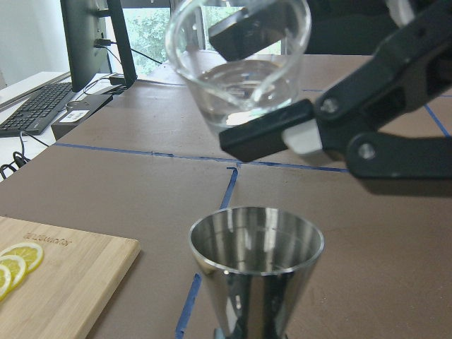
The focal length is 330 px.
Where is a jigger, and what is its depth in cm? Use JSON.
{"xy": [256, 254], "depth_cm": 21.2}
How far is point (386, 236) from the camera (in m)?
0.435
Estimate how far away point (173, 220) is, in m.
0.478
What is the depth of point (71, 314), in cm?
33.4
